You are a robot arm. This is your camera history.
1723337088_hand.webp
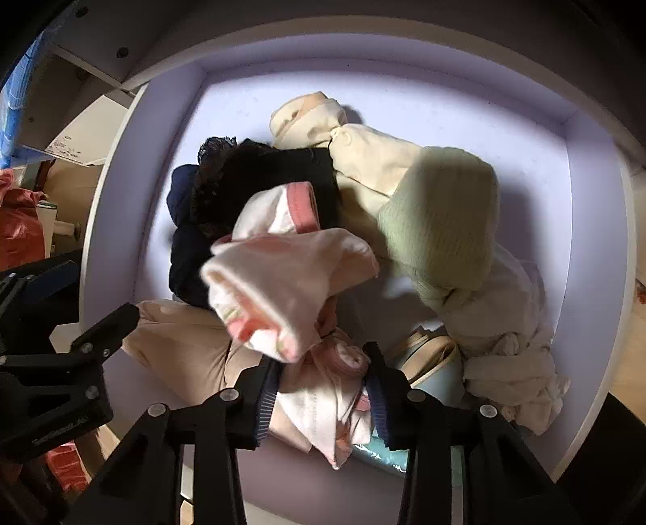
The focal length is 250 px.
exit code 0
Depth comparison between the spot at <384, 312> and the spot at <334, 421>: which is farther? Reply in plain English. The spot at <384, 312>.
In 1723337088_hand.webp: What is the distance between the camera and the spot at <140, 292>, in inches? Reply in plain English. 9.7 inches or so.
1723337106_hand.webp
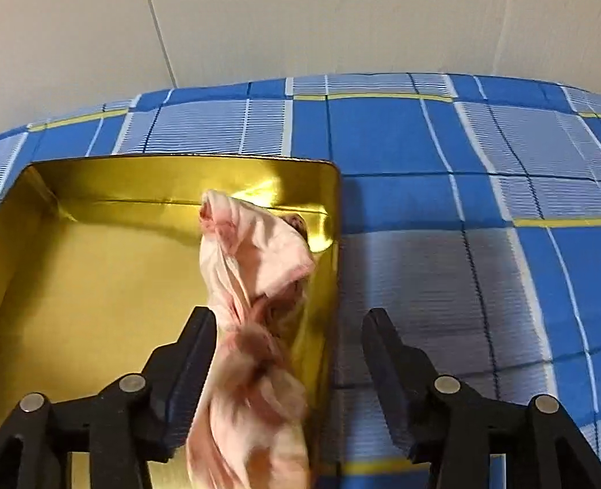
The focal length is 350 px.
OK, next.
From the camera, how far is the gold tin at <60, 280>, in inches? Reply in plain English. The depth is 9.2 inches.
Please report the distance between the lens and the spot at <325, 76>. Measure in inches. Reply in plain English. Looks like 13.8 inches.
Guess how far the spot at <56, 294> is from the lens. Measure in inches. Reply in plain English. That's 8.9 inches.
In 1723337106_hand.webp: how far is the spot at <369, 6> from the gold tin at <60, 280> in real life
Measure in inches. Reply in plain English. Straight line: 14.7 inches.
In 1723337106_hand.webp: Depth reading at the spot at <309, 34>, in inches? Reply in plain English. Its depth is about 12.3 inches.
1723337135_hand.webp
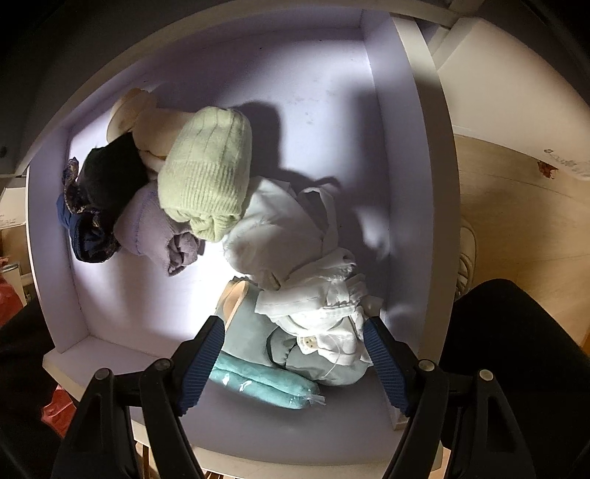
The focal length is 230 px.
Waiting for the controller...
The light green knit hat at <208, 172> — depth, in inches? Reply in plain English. Roughly 4.4 inches from the viewpoint.
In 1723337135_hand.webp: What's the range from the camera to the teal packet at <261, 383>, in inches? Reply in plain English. Estimated at 6.0 inches.
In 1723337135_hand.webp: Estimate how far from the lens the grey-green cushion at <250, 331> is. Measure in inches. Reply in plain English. The grey-green cushion at <250, 331> sits about 6.1 inches away.
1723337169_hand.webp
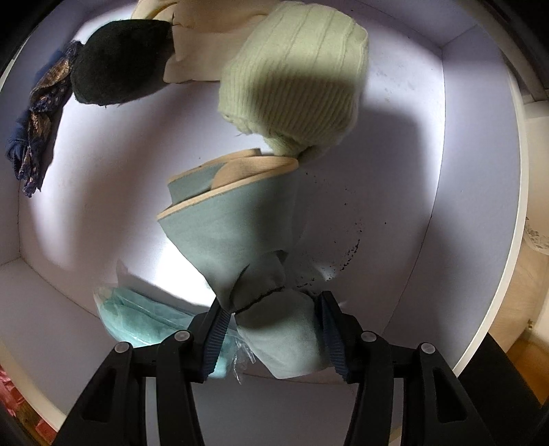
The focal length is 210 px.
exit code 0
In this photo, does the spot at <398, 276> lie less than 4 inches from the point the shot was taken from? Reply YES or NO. NO.
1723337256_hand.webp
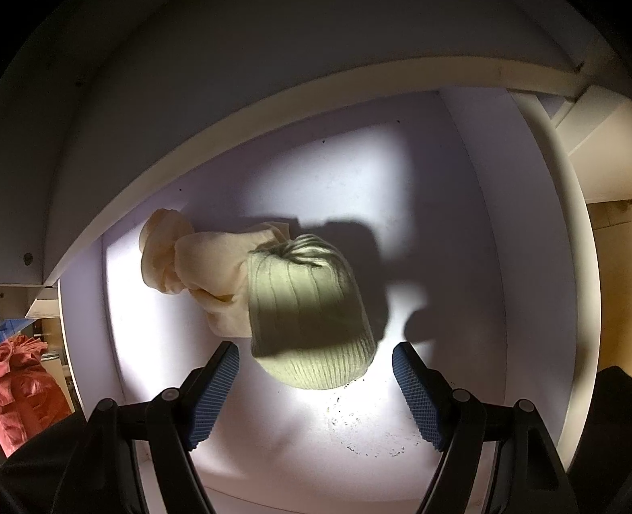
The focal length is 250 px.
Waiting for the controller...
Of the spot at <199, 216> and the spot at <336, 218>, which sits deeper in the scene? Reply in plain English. The spot at <199, 216> is more distant.
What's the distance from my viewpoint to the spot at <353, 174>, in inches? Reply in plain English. Looks like 6.8 inches.
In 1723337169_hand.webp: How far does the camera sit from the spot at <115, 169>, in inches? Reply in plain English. 4.5 inches from the camera.
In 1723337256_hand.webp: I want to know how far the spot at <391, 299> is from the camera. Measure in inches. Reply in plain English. Depth: 6.3 inches.
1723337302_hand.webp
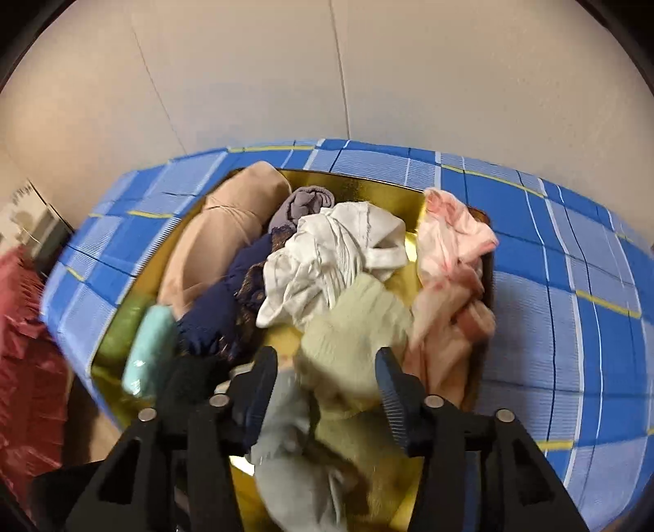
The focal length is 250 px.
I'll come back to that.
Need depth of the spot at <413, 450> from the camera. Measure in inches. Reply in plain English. Estimated at 2.4 inches.
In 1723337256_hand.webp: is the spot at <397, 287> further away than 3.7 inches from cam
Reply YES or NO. YES.
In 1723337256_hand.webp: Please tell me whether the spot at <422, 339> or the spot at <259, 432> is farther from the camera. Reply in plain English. I'd go with the spot at <259, 432>.
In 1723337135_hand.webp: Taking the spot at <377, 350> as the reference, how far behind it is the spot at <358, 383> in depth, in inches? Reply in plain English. Looks like 3.1 inches.
